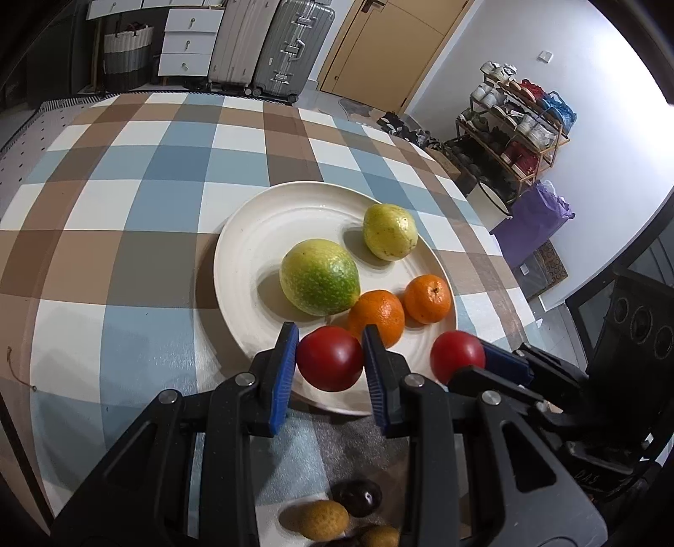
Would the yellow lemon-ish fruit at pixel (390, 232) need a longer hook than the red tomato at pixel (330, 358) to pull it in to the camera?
yes

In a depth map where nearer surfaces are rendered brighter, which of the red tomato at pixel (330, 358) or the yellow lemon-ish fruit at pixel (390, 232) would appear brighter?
the red tomato

